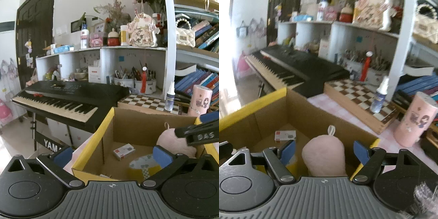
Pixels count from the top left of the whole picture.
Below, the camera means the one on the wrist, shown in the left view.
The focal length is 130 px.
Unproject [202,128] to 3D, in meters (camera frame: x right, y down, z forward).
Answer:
(0.111, 0.021, 0.119)

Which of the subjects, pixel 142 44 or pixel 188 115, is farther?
pixel 142 44

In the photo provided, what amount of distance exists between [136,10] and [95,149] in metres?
0.836

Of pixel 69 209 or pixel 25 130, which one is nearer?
pixel 69 209

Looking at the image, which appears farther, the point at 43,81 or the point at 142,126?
the point at 43,81

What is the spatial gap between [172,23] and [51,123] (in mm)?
1369

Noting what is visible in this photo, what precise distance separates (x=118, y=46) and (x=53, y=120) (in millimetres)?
988

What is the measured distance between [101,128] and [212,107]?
0.626m

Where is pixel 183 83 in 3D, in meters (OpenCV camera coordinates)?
(0.391, -0.144, 0.577)

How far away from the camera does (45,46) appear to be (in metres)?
1.239

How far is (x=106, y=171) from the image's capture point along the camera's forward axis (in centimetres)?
27.8

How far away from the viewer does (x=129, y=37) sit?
0.582 meters

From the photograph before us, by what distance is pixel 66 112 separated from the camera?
1.805 ft

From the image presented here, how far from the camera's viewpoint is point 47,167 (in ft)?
0.231

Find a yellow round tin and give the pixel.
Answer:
(143,166)

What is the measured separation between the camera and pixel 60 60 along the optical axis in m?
0.891

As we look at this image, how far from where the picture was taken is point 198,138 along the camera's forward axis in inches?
4.94

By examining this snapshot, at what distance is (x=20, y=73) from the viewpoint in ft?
5.997
